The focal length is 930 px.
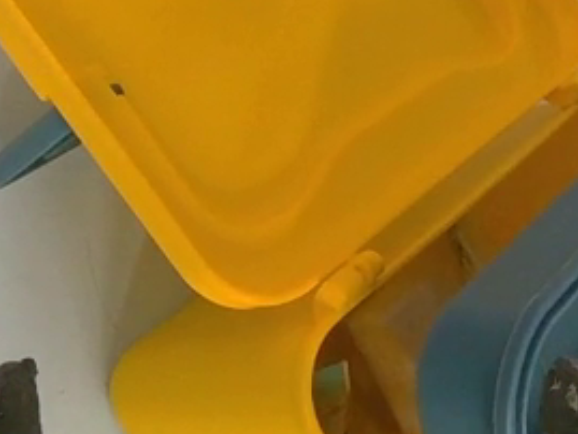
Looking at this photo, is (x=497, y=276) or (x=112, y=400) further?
(x=112, y=400)

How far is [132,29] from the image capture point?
0.923ft

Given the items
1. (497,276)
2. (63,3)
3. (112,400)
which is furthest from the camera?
(112,400)

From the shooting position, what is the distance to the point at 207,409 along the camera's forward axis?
0.939ft

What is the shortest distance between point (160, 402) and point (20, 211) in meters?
0.086

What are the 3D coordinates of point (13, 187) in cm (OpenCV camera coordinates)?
(-9.8, -1.0, 33.2)

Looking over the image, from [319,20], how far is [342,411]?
15.3cm

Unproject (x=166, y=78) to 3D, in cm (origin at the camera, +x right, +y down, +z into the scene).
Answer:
(-3.7, -4.1, 28.2)

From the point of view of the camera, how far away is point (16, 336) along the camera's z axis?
1.059 feet

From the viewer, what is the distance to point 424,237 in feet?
0.910

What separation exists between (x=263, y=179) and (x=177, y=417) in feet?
0.282

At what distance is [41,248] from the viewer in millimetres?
334

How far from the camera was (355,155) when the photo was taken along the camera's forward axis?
29.8 centimetres

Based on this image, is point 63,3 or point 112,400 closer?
point 63,3

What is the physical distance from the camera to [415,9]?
1.162 feet

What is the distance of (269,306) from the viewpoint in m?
0.272

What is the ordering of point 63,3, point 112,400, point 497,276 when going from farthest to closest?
point 112,400 > point 63,3 > point 497,276

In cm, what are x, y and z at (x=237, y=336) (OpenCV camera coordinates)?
(-1.5, 3.6, 27.5)

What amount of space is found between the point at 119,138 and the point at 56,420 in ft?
0.416

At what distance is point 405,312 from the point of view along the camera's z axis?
371 millimetres

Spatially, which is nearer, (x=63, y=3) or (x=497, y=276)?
(x=497, y=276)

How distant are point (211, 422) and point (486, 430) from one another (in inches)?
4.06

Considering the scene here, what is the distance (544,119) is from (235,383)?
0.148 metres
